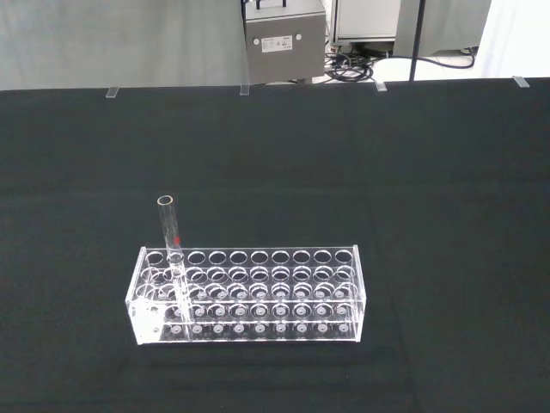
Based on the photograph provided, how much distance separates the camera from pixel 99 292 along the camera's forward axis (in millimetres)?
653

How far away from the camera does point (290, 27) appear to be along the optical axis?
6.666ft

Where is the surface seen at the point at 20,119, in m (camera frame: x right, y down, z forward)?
(-0.470, -0.162, 0.969)

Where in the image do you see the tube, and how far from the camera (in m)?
(172, 246), 0.575 m

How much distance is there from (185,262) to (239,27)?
147.1cm

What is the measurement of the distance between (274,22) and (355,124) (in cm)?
119.7

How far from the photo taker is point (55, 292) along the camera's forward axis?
2.141 feet

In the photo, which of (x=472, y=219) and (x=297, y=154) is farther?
(x=297, y=154)

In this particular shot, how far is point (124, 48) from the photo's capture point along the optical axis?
1.74 meters

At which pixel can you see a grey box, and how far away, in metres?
[284,40], 2.055 metres

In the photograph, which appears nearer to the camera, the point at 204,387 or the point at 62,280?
the point at 204,387

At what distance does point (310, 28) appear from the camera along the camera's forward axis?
2.07 meters

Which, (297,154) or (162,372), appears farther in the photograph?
(297,154)

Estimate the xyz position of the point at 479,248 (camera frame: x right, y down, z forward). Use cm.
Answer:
(26.8, 5.4, 70.3)

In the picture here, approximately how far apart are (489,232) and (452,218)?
52 mm

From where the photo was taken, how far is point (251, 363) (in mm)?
573

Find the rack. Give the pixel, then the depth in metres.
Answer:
(258, 330), 0.598 metres

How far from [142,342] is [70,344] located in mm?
80

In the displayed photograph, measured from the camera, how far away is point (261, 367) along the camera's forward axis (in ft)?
1.86

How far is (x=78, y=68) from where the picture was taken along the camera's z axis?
1.73 metres
